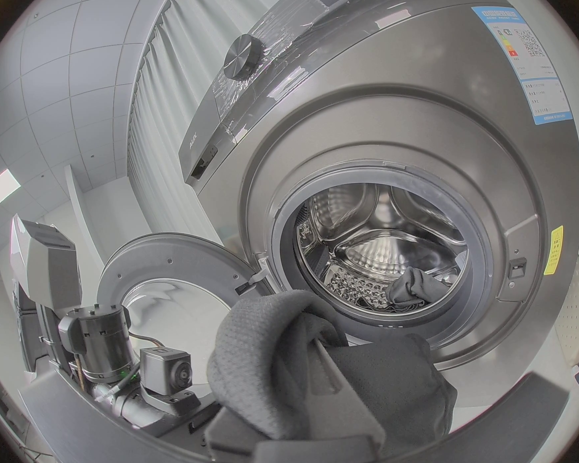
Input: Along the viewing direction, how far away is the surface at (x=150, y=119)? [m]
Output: 1.385m
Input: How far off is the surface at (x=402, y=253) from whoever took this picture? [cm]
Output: 46.9cm
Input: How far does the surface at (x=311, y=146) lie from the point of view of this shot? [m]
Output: 0.185m
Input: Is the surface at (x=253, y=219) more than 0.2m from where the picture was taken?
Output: yes
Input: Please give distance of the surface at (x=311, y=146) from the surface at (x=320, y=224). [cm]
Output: 42.1cm
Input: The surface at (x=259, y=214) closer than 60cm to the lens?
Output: yes
